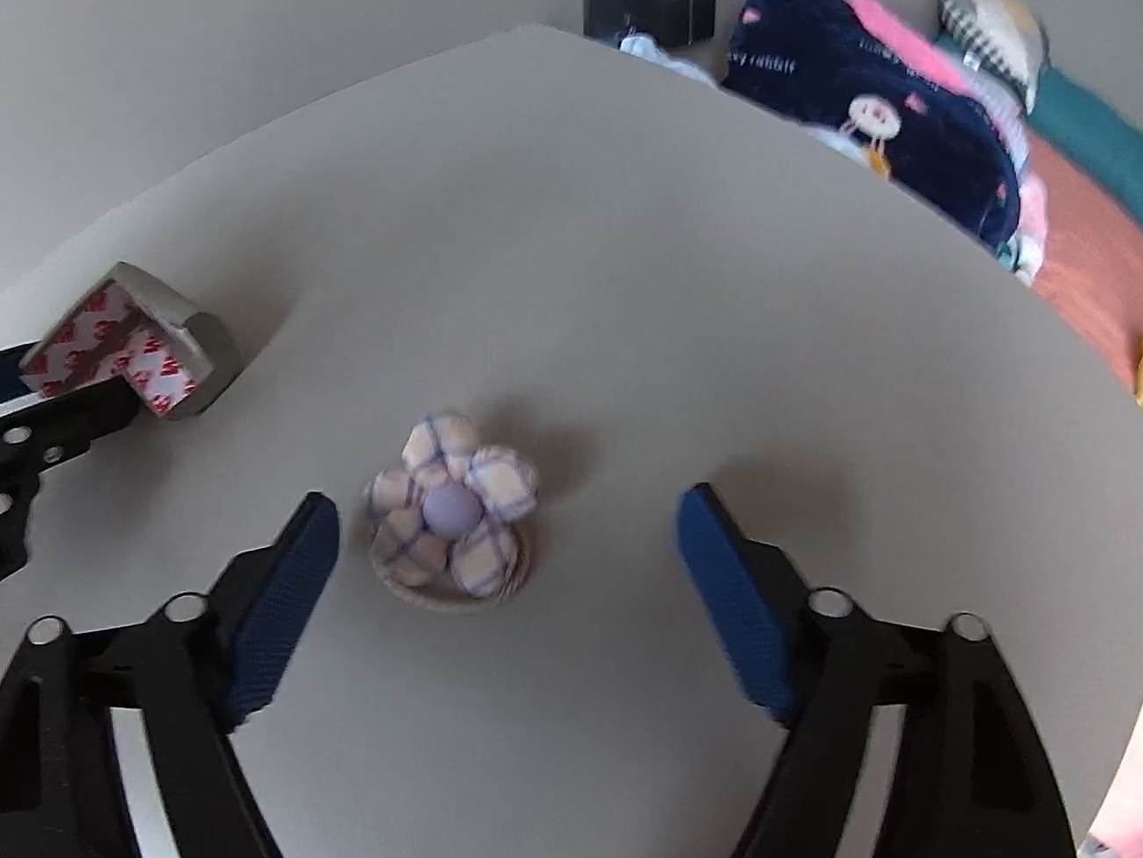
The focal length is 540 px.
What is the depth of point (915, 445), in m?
0.12
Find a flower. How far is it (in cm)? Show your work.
Position in the image: (444, 512)
Edge pixels: (388, 469), (518, 560)
Apparent size = √((518 - 388)² + (560 - 469)²) = 159 px
True size ≈ 3.5 cm
Depth = focal length × true size / apparent size = 540 × 3.5 / 159 = 11.9 cm
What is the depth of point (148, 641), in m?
0.06
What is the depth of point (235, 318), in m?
0.17
